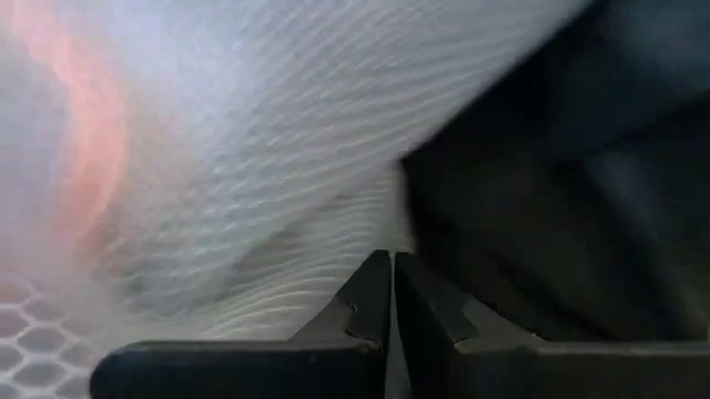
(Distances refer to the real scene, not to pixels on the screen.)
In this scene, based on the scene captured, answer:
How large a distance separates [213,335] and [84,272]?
0.114ft

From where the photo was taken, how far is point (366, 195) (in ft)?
0.376

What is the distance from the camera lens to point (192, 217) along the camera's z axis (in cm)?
9.1

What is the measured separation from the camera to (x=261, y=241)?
0.099 m

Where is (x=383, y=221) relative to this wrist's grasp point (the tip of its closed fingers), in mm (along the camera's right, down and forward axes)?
(-2, -13, 8)

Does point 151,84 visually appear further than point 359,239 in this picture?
No

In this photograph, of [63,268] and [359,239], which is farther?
[359,239]

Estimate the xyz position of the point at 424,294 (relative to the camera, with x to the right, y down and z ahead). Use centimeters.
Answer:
(1.4, 1.9, 7.5)

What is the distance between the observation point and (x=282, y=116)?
0.098 m

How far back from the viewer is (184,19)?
0.089 m

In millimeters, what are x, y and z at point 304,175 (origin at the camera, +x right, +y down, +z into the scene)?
(-15, -8, 103)

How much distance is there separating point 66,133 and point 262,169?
0.046 metres

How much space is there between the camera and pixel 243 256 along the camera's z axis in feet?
0.319

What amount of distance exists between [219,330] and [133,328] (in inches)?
0.82

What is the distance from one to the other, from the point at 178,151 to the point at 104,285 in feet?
0.123

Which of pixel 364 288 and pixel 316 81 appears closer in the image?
pixel 364 288

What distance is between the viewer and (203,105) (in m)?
0.092

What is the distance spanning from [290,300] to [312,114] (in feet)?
0.176

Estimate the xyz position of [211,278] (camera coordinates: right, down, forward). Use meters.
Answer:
(-0.039, 0.020, 0.095)

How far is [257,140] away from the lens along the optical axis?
97mm

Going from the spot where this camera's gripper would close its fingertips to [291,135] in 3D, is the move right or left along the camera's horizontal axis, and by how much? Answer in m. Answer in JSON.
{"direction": "left", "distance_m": 0.029}

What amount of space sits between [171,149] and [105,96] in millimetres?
20

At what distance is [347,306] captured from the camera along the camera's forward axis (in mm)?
68

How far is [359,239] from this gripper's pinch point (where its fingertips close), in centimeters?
1.3
